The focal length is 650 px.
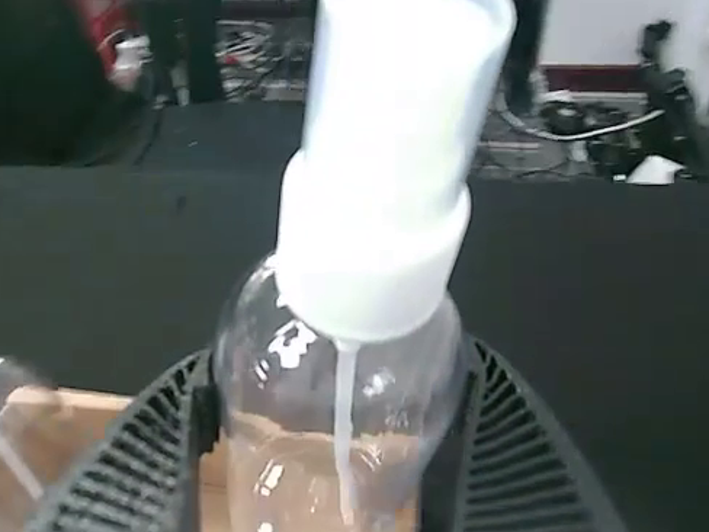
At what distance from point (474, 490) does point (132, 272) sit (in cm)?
35.0

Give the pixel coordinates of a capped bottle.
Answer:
(321, 502)

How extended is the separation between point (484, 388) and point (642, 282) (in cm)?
26.7

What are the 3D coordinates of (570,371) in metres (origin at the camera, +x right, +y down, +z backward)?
(0.104, 0.051, -0.314)

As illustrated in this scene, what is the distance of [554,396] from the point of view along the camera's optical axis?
306 mm

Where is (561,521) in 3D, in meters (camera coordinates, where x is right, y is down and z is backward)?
(0.028, 0.035, -0.089)

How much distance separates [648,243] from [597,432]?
0.427 ft

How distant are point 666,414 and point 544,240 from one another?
12.3 cm

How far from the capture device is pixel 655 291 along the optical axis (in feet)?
1.128

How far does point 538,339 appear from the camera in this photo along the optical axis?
33.0cm

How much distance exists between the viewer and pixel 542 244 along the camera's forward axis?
14.85 inches

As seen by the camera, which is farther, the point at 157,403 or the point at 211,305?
the point at 211,305

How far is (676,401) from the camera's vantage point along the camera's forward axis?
297 millimetres

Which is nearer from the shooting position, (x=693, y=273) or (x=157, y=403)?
(x=157, y=403)

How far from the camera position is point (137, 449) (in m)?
0.101

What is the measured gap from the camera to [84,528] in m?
0.086

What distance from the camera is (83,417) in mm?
263

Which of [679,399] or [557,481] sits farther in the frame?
[679,399]
